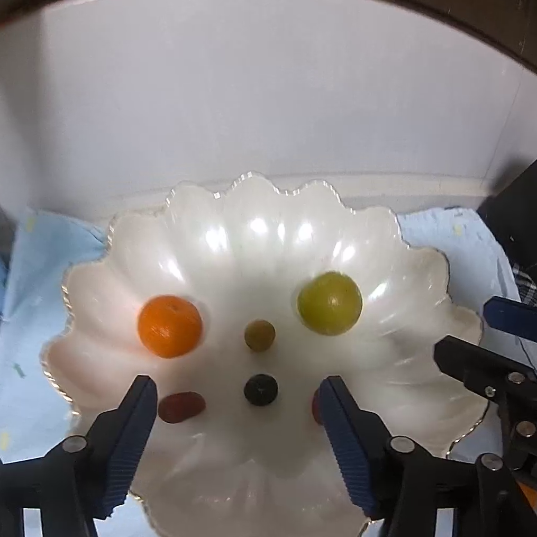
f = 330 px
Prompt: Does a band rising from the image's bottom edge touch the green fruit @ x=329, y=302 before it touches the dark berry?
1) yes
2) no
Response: 2

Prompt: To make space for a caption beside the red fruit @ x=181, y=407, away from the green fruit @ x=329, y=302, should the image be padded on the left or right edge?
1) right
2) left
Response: 2

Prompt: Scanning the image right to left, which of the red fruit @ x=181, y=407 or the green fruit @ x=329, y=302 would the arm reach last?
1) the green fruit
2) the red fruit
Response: 2

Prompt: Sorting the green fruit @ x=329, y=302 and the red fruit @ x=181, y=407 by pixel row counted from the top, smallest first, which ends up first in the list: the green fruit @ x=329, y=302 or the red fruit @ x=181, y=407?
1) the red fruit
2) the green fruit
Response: 2

